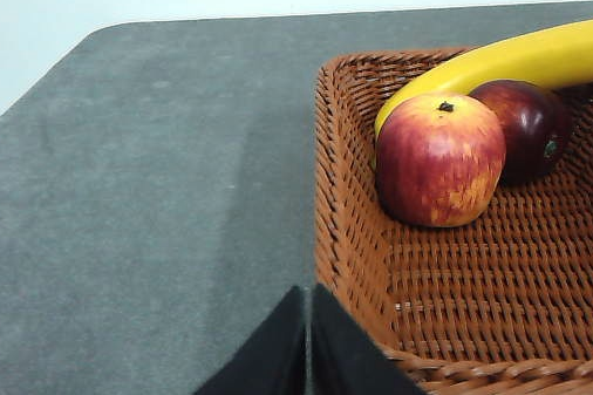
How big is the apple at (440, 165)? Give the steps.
Real size: about 7.4 cm
Opposite edges: (440, 93), (440, 226)
Apparent size = 226 - 93 = 133 px
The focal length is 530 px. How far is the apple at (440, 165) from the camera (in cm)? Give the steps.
Distance from the camera = focal length * real size / apparent size = 530 * 7.4 / 133 = 29.5 cm
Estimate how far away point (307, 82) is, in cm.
52.1
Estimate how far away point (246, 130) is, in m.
0.442
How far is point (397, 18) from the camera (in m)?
0.678
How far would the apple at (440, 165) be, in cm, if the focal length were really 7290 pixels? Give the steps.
Distance from the camera = focal length * real size / apparent size = 7290 * 7.4 / 133 = 405.6 cm
